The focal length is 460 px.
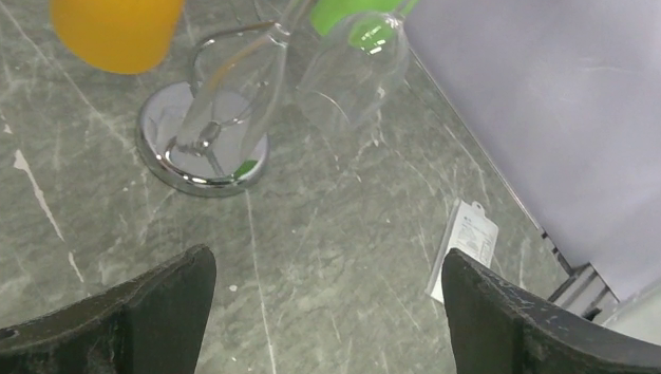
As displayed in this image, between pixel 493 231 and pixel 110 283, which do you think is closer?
pixel 110 283

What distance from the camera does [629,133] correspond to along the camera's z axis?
0.62 m

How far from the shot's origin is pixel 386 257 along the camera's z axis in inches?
21.86

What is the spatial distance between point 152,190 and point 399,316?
0.30 m

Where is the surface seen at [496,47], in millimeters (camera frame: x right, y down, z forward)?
(269, -226, 732)

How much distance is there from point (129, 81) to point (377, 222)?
1.089 feet

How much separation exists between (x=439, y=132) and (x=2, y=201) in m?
0.57

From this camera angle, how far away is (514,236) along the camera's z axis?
67.9 centimetres

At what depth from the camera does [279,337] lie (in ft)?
1.47

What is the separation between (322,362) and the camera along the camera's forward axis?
0.46 m

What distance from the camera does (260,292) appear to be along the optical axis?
463 mm

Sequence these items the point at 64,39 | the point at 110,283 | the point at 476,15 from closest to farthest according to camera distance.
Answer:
the point at 64,39, the point at 110,283, the point at 476,15

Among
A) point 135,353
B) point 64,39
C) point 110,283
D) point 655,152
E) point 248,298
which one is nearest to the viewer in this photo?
point 135,353

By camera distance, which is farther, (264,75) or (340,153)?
(340,153)

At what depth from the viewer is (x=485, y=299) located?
0.10 metres

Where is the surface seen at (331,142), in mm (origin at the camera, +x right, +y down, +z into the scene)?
(1, -59, 606)

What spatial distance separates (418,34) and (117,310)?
834mm

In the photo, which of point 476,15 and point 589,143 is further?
point 476,15

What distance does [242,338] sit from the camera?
1.420 ft

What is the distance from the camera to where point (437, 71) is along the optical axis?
0.82 meters

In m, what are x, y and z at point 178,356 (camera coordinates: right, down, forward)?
(-0.039, 0.044, 0.118)

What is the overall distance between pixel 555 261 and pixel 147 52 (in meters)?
0.64

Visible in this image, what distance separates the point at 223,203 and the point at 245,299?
10.8cm
